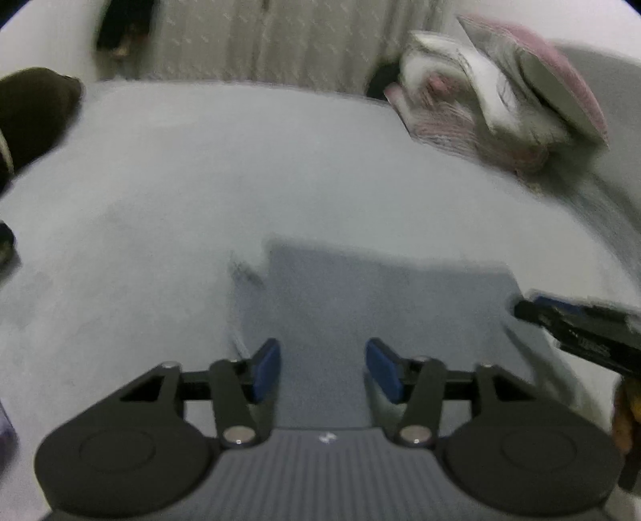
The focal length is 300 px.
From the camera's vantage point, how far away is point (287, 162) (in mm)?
474

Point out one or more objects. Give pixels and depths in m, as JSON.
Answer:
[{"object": "folded grey-blue fleece cloth", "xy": [377, 305], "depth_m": 0.211}, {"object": "pale grey bed cover", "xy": [240, 168], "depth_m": 0.425}]

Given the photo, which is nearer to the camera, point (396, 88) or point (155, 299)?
point (155, 299)

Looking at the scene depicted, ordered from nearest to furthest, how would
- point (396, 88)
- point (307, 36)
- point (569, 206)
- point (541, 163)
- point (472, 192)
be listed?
point (472, 192) → point (569, 206) → point (541, 163) → point (396, 88) → point (307, 36)

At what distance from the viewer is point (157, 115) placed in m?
0.632

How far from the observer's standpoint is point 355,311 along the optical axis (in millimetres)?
201

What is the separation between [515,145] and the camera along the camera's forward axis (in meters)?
0.758

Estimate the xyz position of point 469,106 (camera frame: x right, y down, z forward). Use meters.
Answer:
(0.443, -0.531, 0.748)

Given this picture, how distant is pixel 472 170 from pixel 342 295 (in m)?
0.682

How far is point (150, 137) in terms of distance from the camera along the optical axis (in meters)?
0.497

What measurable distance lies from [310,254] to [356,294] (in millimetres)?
49

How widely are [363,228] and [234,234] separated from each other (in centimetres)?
15.2

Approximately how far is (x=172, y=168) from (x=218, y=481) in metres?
0.465

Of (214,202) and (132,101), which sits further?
(132,101)

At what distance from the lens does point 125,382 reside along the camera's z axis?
0.158 meters

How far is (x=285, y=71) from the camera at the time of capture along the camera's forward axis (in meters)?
1.908

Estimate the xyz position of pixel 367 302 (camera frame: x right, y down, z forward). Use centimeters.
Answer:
(2.9, 1.9, 21.0)

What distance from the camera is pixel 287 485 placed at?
0.145 feet
